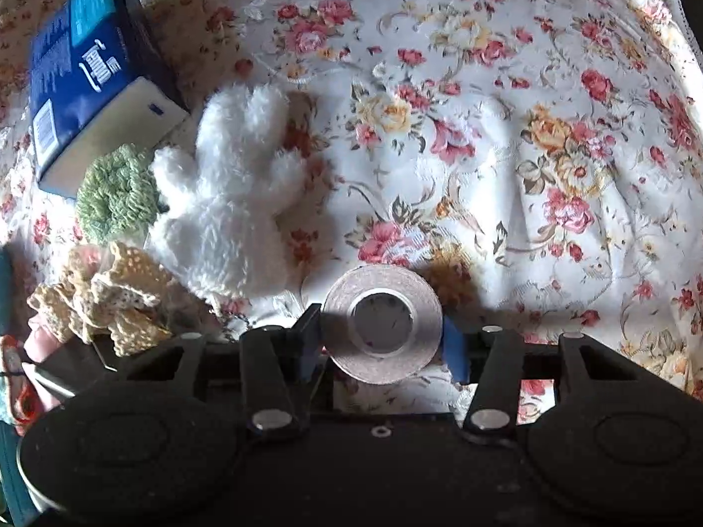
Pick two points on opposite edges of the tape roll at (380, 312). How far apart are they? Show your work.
Actual span ≈ 4.1 cm
Edge pixels: (381, 264), (381, 384)
Span in the image = 384 - 264 = 120 px
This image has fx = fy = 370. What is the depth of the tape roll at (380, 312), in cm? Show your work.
Depth = focal length × actual span / span in the image = 370 × 4.1 / 120 = 12.6 cm
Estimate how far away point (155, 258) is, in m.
0.131
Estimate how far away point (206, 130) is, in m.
0.164
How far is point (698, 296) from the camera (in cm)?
14.1
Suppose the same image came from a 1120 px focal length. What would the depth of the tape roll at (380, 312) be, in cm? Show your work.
Depth = focal length × actual span / span in the image = 1120 × 4.1 / 120 = 38.3 cm
